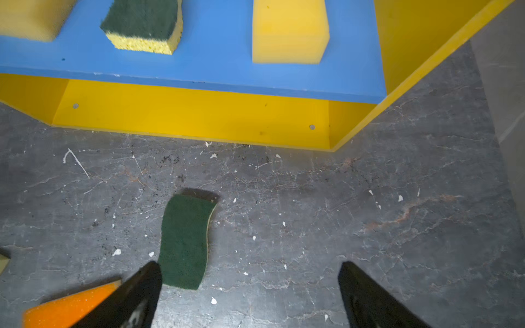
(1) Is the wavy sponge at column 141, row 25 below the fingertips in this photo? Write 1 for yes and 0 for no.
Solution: 0.
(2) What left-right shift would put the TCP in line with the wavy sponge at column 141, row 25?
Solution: About 10.5 cm left, I think.
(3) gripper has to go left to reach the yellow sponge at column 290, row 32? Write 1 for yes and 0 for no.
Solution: 0
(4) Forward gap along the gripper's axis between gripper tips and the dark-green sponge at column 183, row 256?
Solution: About 11.2 cm, forward only.
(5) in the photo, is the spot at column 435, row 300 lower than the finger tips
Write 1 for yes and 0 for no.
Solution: 1.
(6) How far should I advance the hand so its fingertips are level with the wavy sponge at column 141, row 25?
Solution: Something like 16.0 cm.
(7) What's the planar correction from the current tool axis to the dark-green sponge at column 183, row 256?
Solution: It's 9.0 cm left and 13.2 cm down in the gripper's frame.
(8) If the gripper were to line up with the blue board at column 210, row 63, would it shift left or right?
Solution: For the blue board at column 210, row 63, it's left.
